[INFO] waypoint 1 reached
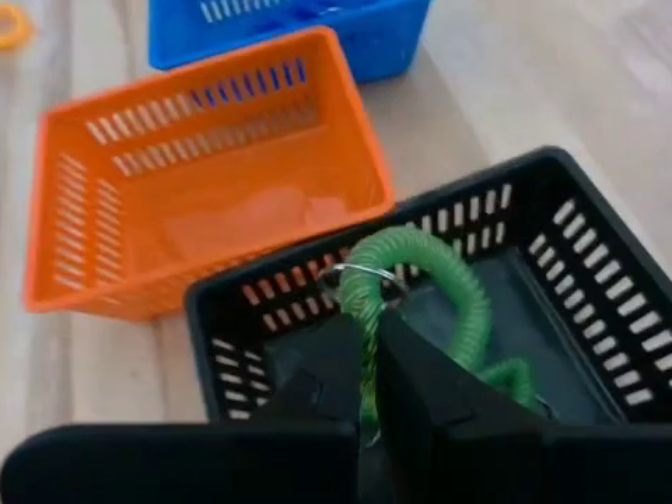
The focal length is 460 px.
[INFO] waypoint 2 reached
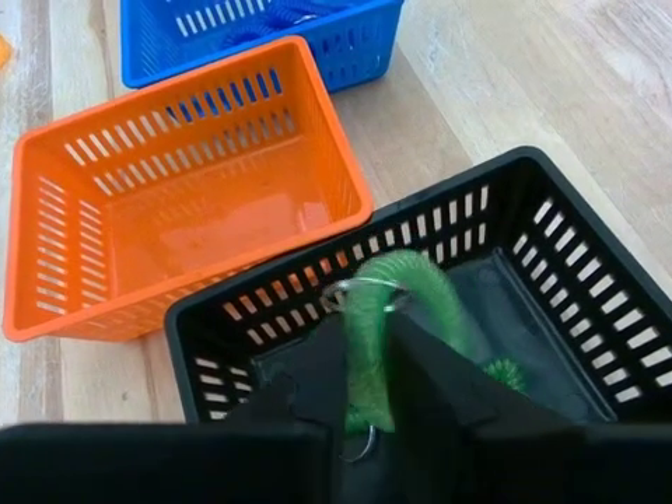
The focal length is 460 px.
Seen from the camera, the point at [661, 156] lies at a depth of 21.2 centimetres.
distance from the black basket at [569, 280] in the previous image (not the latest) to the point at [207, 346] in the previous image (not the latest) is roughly 14.6 centimetres
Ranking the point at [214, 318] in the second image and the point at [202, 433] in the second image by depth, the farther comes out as the point at [214, 318] in the second image.
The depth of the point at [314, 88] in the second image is 19.6 centimetres.
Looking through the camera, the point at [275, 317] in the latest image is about 19.1 centimetres away.
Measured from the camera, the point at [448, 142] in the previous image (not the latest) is 24.6 centimetres away.
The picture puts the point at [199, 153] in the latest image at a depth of 25.0 centimetres.
